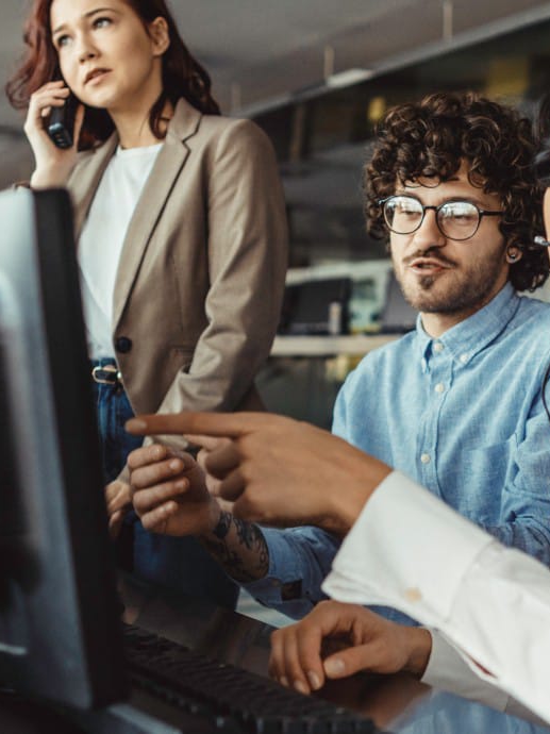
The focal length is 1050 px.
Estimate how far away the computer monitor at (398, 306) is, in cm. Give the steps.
Endpoints: (393, 272), (381, 331)
Real span ≈ 29.8 cm
Span in pixels = √((393 − 381)² + (331 − 272)²) = 60 px
Depth = focal length × real span ÷ span in pixels = 1050 × 29.8 ÷ 60 = 521.5 cm
